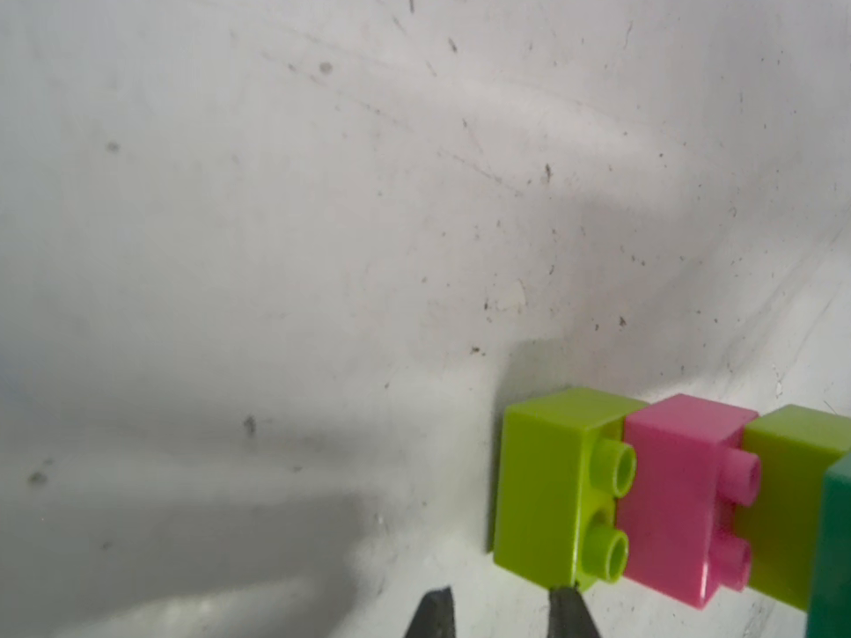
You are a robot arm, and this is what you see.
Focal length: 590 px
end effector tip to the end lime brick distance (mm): 26
